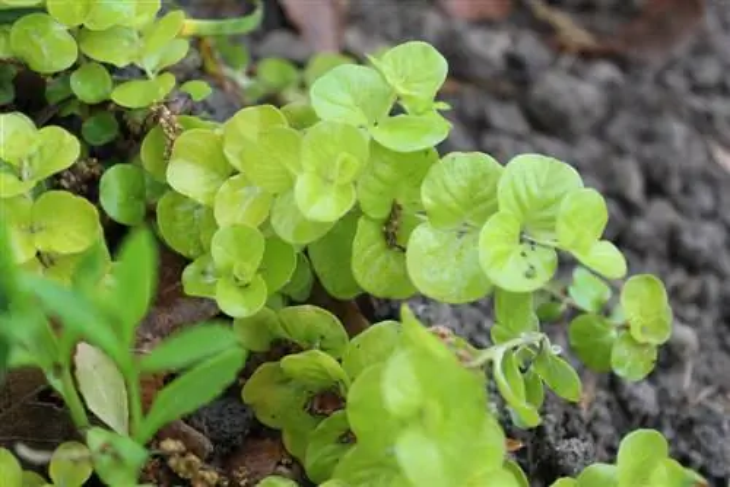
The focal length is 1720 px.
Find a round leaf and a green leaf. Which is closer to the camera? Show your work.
Round leaf: at (352, 95), depth ≈ 35.6 cm
Green leaf: at (191, 391), depth ≈ 31.3 cm
Depths: 31.3 < 35.6
Closer: green leaf
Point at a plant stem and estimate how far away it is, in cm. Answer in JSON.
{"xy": [507, 346], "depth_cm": 33.3}
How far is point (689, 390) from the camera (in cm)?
43.7
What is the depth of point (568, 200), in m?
0.341
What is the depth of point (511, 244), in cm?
33.8
